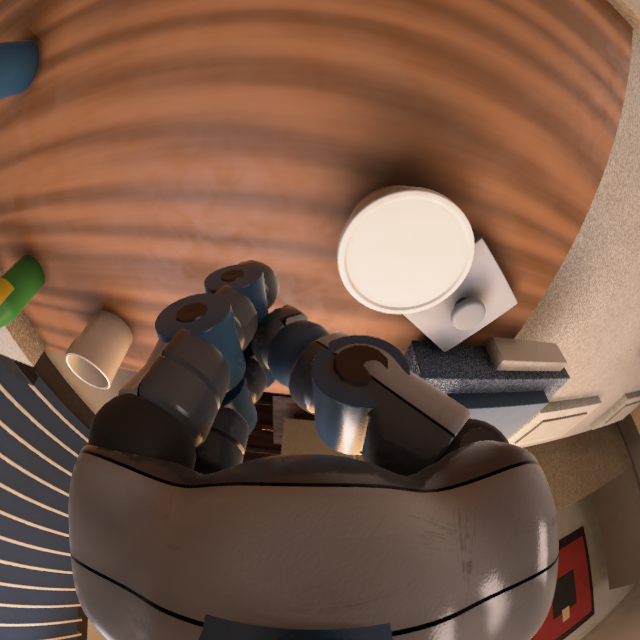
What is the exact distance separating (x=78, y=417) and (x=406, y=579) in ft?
5.125

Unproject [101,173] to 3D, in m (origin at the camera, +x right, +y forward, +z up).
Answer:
(-0.217, 0.188, 0.145)

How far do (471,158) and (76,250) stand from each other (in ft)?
1.445

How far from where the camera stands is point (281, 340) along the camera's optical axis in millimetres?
86

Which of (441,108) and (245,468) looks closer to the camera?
(245,468)

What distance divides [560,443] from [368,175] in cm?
193.0

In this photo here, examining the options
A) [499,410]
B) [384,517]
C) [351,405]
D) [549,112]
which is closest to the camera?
[384,517]

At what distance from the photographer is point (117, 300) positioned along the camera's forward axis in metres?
0.299

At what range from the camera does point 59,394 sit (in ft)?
2.671

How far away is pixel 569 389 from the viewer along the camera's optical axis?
653mm

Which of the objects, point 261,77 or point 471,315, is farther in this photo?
point 471,315

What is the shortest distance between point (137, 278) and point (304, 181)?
0.731ft

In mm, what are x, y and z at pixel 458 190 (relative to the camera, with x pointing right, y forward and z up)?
(124, 210, 116)

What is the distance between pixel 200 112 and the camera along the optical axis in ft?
0.545

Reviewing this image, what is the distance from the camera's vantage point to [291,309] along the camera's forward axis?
0.324 feet

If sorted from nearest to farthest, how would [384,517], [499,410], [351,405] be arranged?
[384,517], [351,405], [499,410]

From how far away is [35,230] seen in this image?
0.215m

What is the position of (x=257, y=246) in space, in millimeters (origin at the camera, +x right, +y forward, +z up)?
(-60, 255, 70)

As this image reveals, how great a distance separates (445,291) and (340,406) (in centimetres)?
20.1

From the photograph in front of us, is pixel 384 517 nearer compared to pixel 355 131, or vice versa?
pixel 384 517

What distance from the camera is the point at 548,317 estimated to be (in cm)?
43.7

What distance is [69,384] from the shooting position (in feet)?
3.001

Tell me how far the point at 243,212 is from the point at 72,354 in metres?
0.275
